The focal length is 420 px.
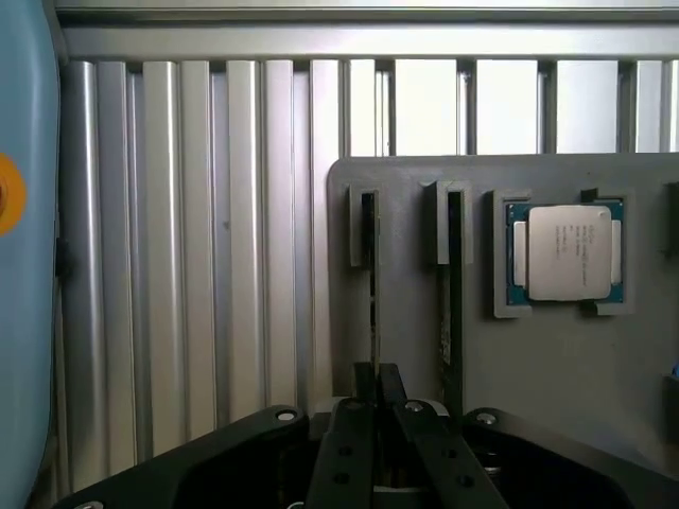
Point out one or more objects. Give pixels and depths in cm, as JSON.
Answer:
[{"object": "grey holder", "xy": [552, 362], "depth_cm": 19.9}]

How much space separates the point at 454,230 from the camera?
0.175 meters

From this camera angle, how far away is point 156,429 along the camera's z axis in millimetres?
204

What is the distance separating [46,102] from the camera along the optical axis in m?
0.163

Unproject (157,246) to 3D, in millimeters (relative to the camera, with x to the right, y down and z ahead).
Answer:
(-88, -6, 203)

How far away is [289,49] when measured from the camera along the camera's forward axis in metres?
0.200

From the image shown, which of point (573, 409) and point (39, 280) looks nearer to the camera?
point (39, 280)

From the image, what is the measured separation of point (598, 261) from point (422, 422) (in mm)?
131

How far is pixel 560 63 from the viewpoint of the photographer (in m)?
0.202

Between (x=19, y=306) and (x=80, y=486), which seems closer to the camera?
(x=19, y=306)

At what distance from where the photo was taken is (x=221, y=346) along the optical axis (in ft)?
0.676

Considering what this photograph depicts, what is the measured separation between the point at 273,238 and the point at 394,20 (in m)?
0.121

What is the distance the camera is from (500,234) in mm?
186

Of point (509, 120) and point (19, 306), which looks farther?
point (509, 120)

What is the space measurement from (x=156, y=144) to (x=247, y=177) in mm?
47

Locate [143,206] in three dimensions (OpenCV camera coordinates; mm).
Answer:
(-96, -26, 204)

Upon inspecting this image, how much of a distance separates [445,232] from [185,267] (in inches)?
4.89

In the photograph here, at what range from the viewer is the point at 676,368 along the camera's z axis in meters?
0.199
